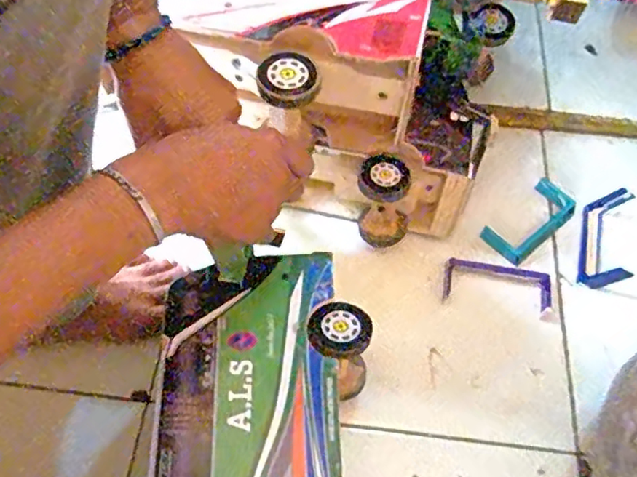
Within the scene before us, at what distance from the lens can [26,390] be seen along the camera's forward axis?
517mm

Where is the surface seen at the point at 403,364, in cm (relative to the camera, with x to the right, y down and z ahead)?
(8.3, 12.4, 56.1)

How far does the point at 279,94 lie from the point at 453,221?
0.231m

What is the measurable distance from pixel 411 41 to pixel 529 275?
0.280 meters

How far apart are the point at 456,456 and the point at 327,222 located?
271 mm

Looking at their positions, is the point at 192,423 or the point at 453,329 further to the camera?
the point at 453,329

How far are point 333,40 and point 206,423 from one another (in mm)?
318

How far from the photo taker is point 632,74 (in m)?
0.765

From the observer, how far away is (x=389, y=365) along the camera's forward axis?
56.1 cm

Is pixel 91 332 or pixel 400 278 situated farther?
pixel 400 278

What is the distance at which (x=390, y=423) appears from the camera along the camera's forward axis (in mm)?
531

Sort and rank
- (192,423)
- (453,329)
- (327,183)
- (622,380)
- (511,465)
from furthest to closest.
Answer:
1. (327,183)
2. (453,329)
3. (511,465)
4. (622,380)
5. (192,423)

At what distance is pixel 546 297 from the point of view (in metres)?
0.600

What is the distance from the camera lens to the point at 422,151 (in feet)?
1.869

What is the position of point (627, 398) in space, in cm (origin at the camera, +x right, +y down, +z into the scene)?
(23.6, 12.3, 43.9)

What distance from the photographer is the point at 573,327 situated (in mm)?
588

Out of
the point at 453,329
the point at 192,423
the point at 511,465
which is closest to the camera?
the point at 192,423

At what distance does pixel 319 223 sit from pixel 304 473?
298 mm

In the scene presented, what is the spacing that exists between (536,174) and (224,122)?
41.8 cm

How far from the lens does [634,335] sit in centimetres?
57.6

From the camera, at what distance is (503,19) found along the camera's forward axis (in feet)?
2.171

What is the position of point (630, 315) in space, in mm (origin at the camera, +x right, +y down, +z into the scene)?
(316, 79, 589)

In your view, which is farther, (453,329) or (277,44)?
(453,329)
